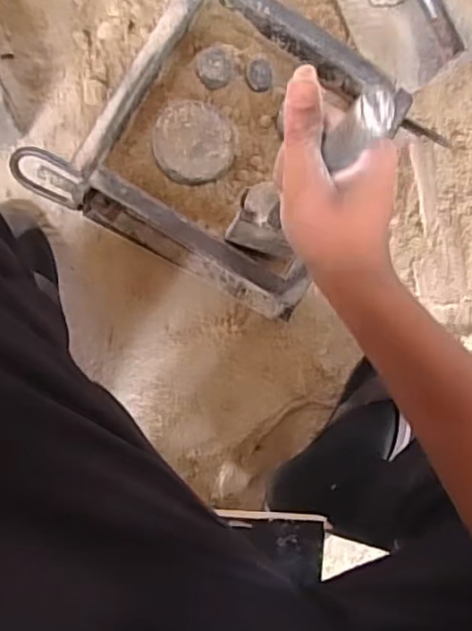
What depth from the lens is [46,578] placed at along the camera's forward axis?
287 mm

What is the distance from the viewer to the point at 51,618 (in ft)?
0.944

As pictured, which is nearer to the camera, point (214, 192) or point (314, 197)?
point (314, 197)

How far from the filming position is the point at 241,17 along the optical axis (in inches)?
23.84

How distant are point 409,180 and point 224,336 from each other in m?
0.277

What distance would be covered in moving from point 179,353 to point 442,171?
1.203 ft

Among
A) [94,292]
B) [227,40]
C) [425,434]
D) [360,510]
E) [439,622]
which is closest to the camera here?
[425,434]

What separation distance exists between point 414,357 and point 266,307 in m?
0.338

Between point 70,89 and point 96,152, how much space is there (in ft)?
0.522

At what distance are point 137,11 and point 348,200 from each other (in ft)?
1.432

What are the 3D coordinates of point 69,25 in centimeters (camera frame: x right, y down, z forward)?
(-17.4, -30.2, 67.4)

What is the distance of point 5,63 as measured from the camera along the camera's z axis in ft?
2.182

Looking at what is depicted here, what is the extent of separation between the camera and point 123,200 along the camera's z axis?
55.6 cm

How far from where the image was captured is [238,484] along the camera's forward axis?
670 mm

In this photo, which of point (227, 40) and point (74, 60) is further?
point (74, 60)

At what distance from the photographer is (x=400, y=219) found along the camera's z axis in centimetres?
71.3

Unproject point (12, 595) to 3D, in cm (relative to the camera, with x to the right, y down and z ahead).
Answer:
(-10.3, 13.0, 28.4)

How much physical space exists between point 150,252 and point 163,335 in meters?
0.089

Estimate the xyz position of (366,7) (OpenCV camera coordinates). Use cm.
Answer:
(14.9, -34.6, 71.9)

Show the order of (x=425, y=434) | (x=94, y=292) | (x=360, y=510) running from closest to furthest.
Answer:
(x=425, y=434)
(x=360, y=510)
(x=94, y=292)

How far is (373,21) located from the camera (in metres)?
0.718

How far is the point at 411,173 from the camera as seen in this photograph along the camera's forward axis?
714mm

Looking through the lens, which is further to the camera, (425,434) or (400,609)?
(400,609)
